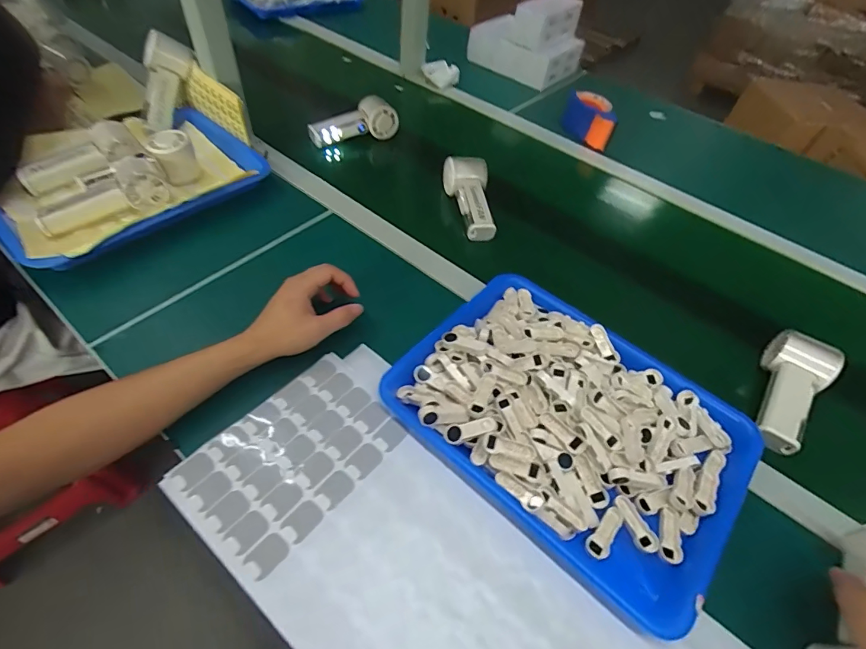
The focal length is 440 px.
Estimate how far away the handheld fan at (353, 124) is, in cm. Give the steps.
Edges: (307, 127), (398, 116)
Physical size ~ 16.5 cm
Apparent size = sqrt((398 - 307)**2 + (127 - 116)**2) = 92 px
Depth = focal length * physical size / apparent size = 440 * 16.5 / 92 = 78.9 cm
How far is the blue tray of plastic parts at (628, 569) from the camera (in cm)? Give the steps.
Edges: (397, 360), (696, 620)
Physical size ~ 41.5 cm
Apparent size = sqrt((696 - 397)**2 + (620 - 360)**2) = 396 px
Depth = focal length * physical size / apparent size = 440 * 41.5 / 396 = 46.1 cm
